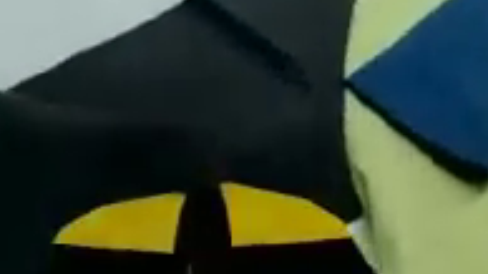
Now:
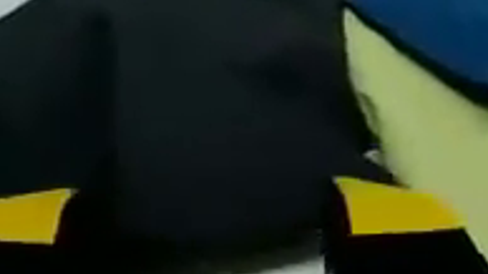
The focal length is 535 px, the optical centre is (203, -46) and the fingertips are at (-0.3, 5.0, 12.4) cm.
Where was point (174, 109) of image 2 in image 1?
[186, 176]
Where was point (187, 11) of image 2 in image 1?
[201, 85]
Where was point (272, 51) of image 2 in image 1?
[275, 128]
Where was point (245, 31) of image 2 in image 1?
[252, 108]
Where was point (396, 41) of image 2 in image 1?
[390, 119]
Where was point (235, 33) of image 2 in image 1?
[244, 109]
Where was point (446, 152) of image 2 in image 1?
[428, 223]
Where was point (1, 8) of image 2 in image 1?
[30, 70]
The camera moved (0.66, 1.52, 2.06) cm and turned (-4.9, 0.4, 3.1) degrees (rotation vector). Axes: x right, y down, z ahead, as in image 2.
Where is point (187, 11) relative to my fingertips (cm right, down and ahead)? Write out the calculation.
Match in image 1: (201, 85)
Lens distortion: too large to triangulate
Depth by eye ≈ 21.6 cm
Right of the camera = (x - centre x) · depth / focal length = (187 - 203) · 21.6 / 535 = -0.6 cm
Down from the camera = (y - centre y) · depth / focal length = (11 - (-46)) · 21.6 / 535 = 2.3 cm
From the fingertips = (right, down, depth) - fingertips = (-0.6, 2.3, 21.6) - (-0.3, 5.0, 12.4) = (-0.3, -2.7, 9.2) cm
Between the fingers? no
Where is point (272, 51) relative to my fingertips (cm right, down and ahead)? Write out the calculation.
Match in image 1: (275, 128)
Lens distortion: too large to triangulate
Depth by eye ≈ 20.2 cm
Right of the camera = (x - centre x) · depth / focal length = (272 - 203) · 20.2 / 535 = 2.6 cm
Down from the camera = (y - centre y) · depth / focal length = (51 - (-46)) · 20.2 / 535 = 3.7 cm
From the fingertips = (right, down, depth) - fingertips = (2.6, 3.7, 20.2) - (-0.3, 5.0, 12.4) = (2.9, -1.3, 7.8) cm
Between the fingers? no
